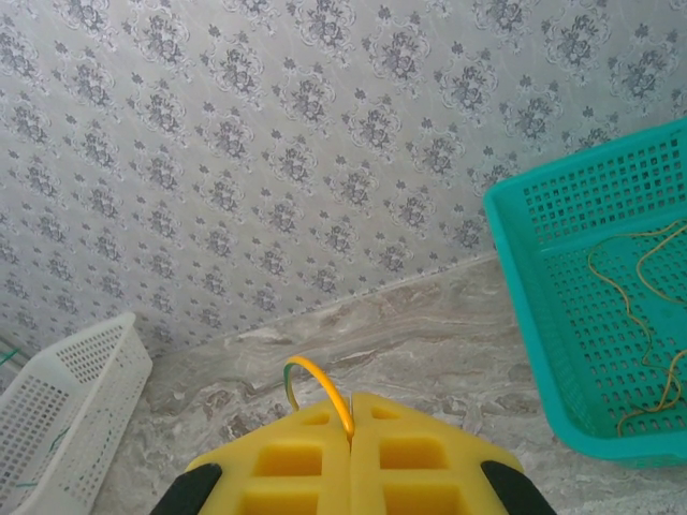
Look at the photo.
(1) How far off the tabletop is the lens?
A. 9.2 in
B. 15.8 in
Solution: B.
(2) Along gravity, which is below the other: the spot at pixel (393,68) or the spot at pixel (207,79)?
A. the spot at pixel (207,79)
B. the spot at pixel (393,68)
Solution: B.
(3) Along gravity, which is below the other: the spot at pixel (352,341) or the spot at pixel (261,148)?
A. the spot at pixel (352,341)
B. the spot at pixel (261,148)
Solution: A.
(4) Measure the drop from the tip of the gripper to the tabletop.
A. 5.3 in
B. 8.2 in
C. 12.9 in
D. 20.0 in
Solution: C.
